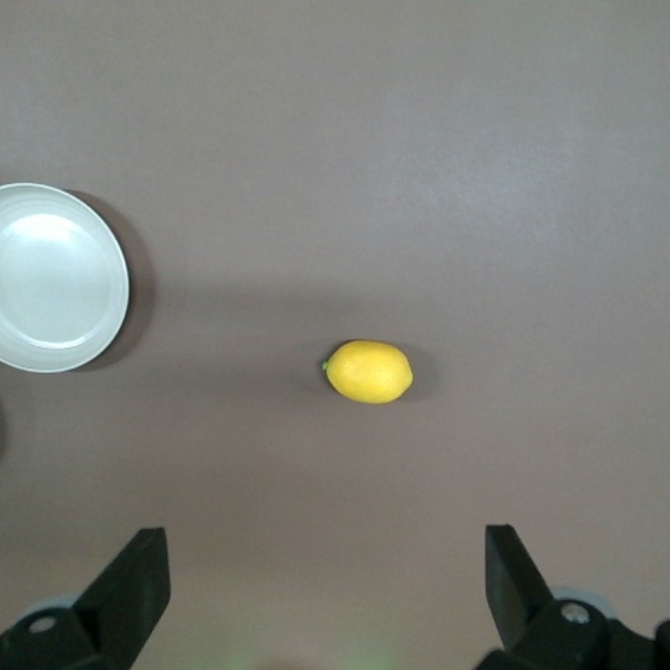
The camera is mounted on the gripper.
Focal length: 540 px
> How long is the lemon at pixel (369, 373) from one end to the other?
9.0 cm.
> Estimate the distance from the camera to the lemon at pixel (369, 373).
53.1 cm.
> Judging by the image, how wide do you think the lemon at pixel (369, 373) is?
6.3 cm.
